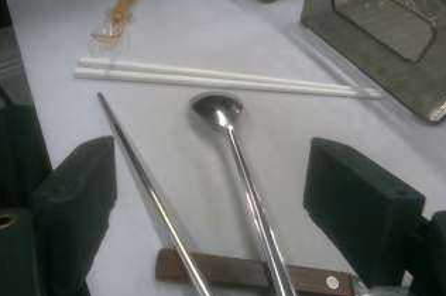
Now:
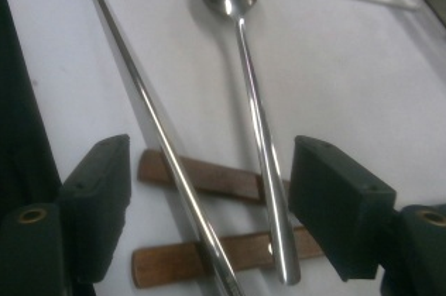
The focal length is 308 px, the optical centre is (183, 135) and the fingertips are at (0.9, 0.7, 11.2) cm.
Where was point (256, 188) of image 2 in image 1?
[264, 275]
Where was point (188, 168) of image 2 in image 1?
[199, 262]
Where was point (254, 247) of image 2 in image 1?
out of view
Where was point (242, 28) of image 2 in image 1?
[231, 132]
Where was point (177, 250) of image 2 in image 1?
out of view
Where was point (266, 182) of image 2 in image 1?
[271, 269]
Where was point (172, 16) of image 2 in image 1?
[175, 131]
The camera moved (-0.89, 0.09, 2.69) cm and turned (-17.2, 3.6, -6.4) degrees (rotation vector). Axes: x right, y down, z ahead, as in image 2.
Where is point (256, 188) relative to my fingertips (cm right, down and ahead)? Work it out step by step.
Match in image 1: (264, 275)
Lens distortion: small
With the camera's turn undone = (264, 275) rotated by (17.2, -3.6, 6.4) degrees = (228, 179)
Disparity in x = 228 − 256 = -28 px
Pixels from centre = 228 − 183 = 45 px
Depth = (focal length × move right − pixels from centre × move ahead) ÷ disparity = (308 × (-0.89) − 45 × 2.69) ÷ (-28) = (-274.12 − 121.05) ÷ (-28) = -395.17 ÷ (-28) = 14.1 cm
Right of the camera = (x − centre x) × depth ÷ focal length = (256 − 183) × 14.1 ÷ 308 = 3.3 cm
Down from the camera = (y − centre y) × depth ÷ focal length = (188 − 135) × 14.1 ÷ 308 = 2.4 cm
From the fingertips = (right, down, depth) − fingertips = (3.3, 2.4, 14.1) − (0.9, 0.7, 11.2) = (2.4, 1.7, 2.9) cm
Between the fingers? no
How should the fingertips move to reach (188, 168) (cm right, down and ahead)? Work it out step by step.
Match in image 1: (199, 262)
Lens distortion: small
With the camera's turn undone = (199, 262) rotated by (17.2, -3.6, 6.4) degrees = (171, 163)
Disparity in x = 171 − 188 = -17 px
Pixels from centre = 171 − 183 = -12 px
Depth = (focal length × move right − pixels from centre × move ahead) ÷ disparity = (308 × (-0.89) − (-12) × 2.69) ÷ (-17) = (-274.12 − (-32.28)) ÷ (-17) = -241.84 ÷ (-17) = 14.2 cm
Right of the camera = (x − centre x) × depth ÷ focal length = (188 − 183) × 14.2 ÷ 308 = 0.2 cm
Down from the camera = (y − centre y) × depth ÷ focal length = (168 − 135) × 14.2 ÷ 308 = 1.5 cm
From the fingertips = (right, down, depth) − fingertips = (0.2, 1.5, 14.2) − (0.9, 0.7, 11.2) = (-0.7, 0.8, 3.0) cm
Between the fingers? no
